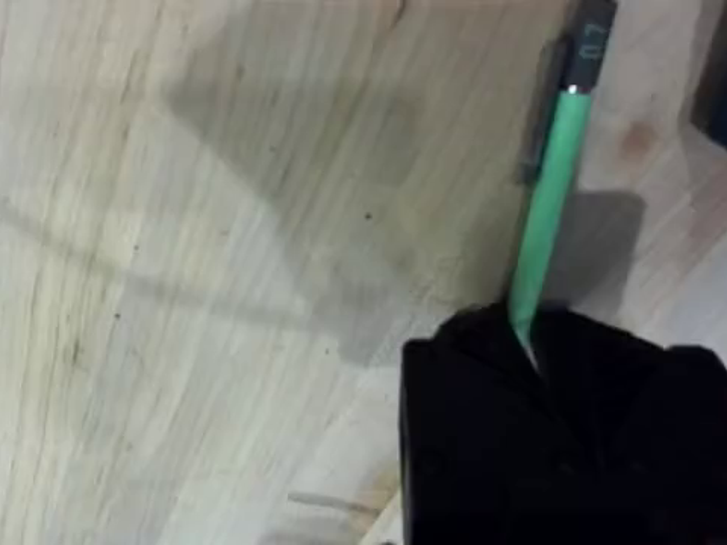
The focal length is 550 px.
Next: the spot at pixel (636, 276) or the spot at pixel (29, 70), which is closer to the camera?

the spot at pixel (29, 70)

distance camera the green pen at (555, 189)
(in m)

around 0.172 m

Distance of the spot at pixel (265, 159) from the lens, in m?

around 0.171 m

